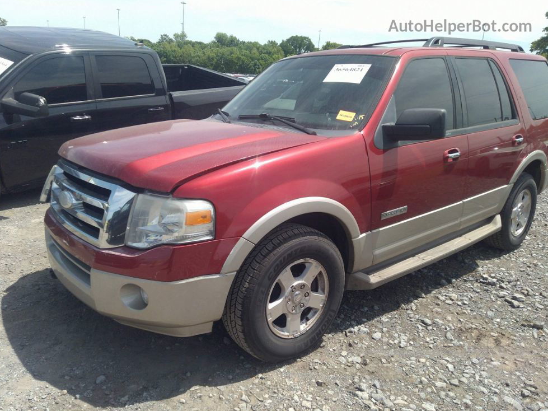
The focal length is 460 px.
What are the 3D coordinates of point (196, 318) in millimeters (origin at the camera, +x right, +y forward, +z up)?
(-415, 2440, -602)

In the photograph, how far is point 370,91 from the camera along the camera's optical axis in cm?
322

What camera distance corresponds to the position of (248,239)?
2.45 meters

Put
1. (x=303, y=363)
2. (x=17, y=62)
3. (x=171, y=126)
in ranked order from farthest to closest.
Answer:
(x=17, y=62), (x=171, y=126), (x=303, y=363)

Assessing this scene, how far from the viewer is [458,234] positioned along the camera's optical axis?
4.02m

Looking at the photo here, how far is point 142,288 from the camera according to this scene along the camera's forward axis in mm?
2355

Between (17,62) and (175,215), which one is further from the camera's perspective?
(17,62)

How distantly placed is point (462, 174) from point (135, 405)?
2862 millimetres

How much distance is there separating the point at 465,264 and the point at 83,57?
16.2 ft

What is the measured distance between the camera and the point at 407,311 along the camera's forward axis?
11.7 ft

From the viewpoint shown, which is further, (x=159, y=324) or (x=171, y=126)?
(x=171, y=126)

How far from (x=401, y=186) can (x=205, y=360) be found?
174 centimetres

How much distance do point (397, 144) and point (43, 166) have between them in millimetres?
4077

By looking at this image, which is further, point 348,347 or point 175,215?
point 348,347

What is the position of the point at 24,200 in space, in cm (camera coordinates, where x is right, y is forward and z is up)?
(-306, 559, 6)

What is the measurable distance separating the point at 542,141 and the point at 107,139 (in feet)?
13.4

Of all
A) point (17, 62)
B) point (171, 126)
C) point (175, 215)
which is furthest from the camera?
point (17, 62)

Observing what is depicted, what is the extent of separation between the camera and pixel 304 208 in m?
2.65

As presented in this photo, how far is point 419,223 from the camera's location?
3.44 m

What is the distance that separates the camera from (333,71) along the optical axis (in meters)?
3.48

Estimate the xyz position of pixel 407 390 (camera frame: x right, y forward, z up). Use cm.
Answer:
(78, 267, -107)

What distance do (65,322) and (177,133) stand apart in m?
1.50

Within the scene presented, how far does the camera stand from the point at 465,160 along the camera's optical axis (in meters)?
3.65
